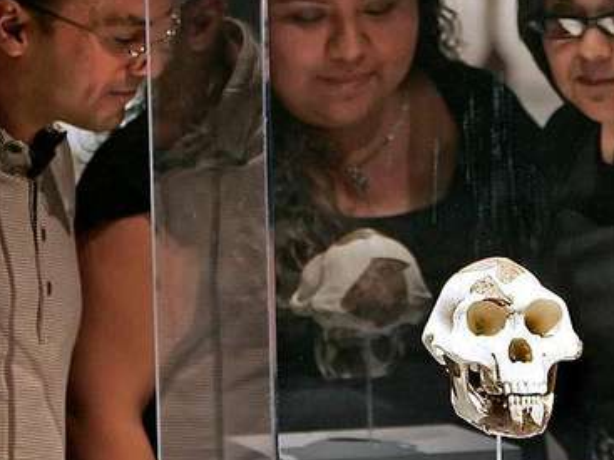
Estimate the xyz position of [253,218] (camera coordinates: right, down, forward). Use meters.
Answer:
(-0.09, -0.02, 7.31)

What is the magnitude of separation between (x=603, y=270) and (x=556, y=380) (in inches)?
12.2

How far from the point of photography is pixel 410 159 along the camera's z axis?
7.60 meters

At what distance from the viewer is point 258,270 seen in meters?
7.29

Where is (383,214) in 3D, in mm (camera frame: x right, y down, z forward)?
(136, -27, 7557)

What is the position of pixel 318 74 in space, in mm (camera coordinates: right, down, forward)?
(20, -271, 7422)

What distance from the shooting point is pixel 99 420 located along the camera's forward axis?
8.30 m

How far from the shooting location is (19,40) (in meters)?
8.12

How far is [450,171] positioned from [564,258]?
314mm

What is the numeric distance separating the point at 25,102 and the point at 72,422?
645mm

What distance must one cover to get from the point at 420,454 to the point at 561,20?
84 centimetres

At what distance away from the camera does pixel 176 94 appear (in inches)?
290

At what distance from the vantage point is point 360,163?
7511mm

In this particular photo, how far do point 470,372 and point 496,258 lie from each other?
334mm

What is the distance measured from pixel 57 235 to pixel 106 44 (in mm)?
379

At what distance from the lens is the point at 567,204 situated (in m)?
7.88

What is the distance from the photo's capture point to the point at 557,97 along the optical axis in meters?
7.82

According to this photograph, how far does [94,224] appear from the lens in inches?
324
